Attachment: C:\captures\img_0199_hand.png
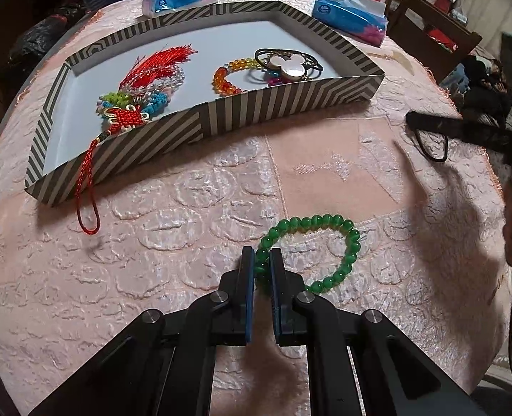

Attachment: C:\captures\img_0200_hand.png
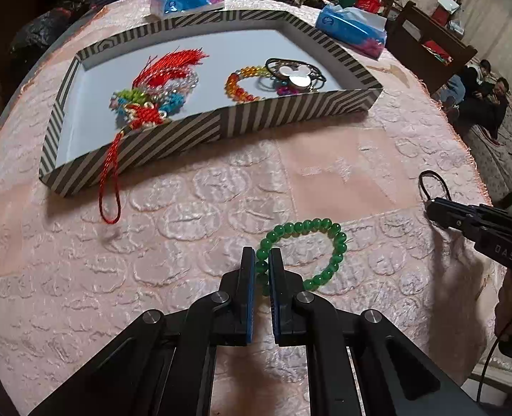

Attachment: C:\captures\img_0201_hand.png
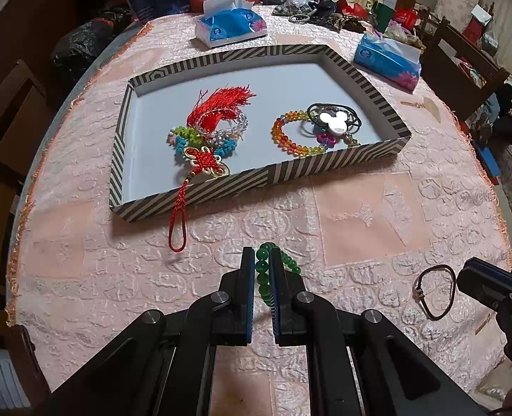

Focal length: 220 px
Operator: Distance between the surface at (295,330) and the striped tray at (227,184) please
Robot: roughly 13.8cm
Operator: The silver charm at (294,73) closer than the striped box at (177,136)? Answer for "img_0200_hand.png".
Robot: no
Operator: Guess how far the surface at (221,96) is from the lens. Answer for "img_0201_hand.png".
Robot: roughly 26.3cm
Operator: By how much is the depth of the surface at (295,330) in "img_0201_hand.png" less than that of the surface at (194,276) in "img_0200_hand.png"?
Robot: 6.3cm
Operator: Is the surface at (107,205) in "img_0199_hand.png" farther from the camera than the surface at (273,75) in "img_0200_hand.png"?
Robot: no
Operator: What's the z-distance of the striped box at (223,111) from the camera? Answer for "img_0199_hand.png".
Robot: roughly 13.6cm
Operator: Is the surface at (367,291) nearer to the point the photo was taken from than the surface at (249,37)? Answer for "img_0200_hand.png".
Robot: yes
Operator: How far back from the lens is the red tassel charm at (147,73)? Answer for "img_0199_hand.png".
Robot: roughly 18.0cm
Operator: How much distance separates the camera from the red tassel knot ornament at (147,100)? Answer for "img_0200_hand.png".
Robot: roughly 16.2cm
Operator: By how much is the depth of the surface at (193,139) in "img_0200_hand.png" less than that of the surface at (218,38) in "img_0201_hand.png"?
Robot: 18.1cm
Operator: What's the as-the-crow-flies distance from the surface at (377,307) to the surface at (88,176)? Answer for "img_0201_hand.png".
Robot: roughly 35.5cm
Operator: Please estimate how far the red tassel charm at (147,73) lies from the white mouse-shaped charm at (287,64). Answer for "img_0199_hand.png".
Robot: roughly 14.4cm
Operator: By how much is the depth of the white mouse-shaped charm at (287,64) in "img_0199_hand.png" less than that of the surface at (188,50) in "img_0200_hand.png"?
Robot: 3.8cm
